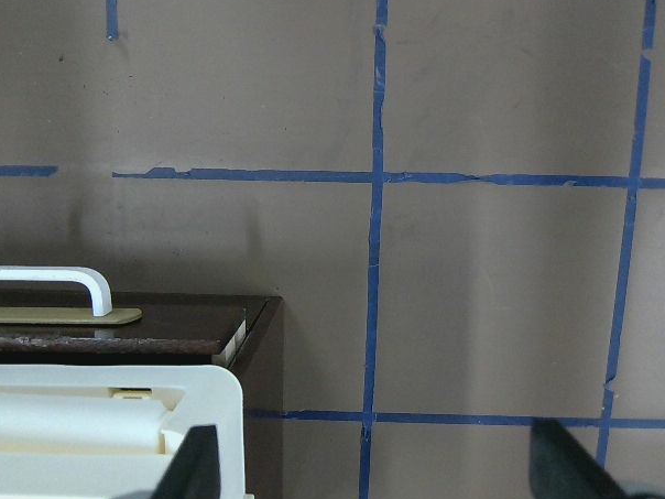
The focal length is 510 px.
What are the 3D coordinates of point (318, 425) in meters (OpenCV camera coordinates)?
(-0.014, 0.178, 0.519)

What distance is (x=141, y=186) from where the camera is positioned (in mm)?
487

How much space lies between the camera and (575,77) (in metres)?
0.462

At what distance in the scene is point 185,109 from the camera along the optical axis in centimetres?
47.5

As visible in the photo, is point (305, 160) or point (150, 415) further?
point (305, 160)

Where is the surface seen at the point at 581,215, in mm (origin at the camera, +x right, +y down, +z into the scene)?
(234, -32, 481)

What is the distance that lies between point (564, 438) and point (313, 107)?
0.394 m

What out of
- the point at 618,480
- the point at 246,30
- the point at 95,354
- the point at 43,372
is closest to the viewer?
the point at 43,372

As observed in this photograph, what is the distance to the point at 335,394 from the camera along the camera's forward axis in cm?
51.4

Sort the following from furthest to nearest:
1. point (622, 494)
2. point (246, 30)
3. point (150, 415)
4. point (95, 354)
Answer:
point (246, 30) > point (95, 354) > point (150, 415) > point (622, 494)

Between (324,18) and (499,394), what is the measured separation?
0.396 metres

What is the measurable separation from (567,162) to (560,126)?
0.111ft

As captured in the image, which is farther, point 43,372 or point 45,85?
point 45,85

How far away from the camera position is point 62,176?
19.18 inches

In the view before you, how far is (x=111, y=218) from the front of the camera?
492 millimetres

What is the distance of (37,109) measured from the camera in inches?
18.82

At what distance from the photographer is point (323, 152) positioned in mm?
478

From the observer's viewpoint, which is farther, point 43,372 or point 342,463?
point 342,463

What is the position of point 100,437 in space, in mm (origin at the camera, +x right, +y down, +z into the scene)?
(-104, 85, 230)

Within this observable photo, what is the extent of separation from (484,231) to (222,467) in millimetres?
330

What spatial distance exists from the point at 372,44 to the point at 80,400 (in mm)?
371

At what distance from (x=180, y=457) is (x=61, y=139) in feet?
1.462

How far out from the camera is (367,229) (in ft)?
1.600
